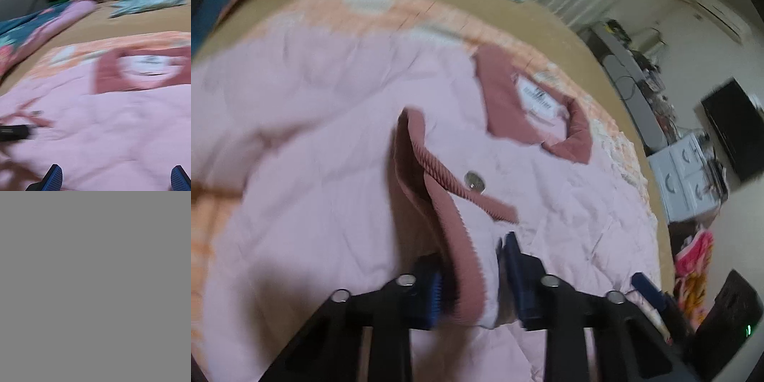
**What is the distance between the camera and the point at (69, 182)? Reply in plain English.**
From where the picture was taken, the point at (69, 182) is about 168 millimetres away.

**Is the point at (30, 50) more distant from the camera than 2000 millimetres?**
nope

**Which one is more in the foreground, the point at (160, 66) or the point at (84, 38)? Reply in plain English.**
Comparing the point at (160, 66) and the point at (84, 38), the smaller distance from the camera belongs to the point at (160, 66).

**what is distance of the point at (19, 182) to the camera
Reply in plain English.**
The scene depth at the point at (19, 182) is 199 millimetres.

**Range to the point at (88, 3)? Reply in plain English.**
Seen from the camera, the point at (88, 3) lies at a depth of 1280 millimetres.

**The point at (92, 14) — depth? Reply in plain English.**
Looking through the camera, the point at (92, 14) is about 1192 millimetres away.

